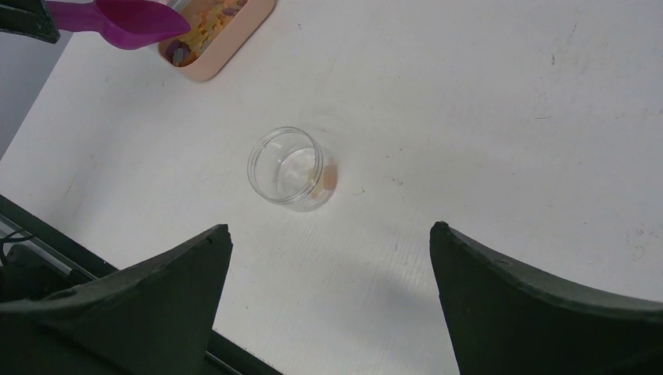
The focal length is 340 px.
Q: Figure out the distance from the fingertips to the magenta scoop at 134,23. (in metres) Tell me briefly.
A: My estimate: 0.405 m.
